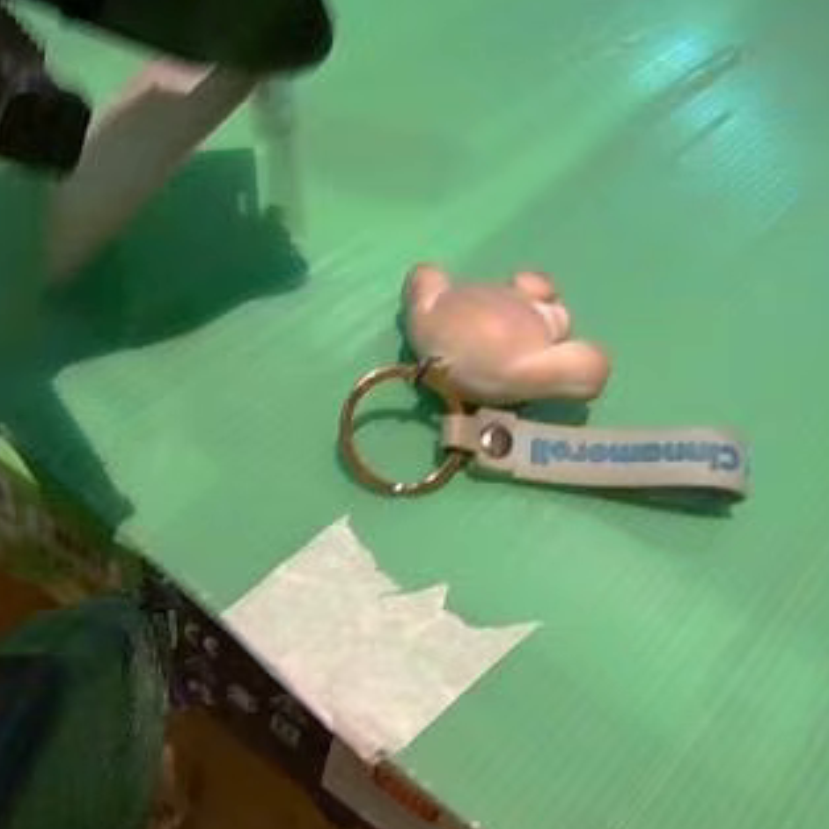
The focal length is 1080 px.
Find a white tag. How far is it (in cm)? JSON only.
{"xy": [708, 460], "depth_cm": 25.1}
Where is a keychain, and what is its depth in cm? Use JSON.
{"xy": [492, 341], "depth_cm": 24.8}
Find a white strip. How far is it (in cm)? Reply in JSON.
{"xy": [373, 656], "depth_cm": 22.5}
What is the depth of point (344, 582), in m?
0.234
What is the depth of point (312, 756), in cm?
23.8
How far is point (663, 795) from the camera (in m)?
0.215
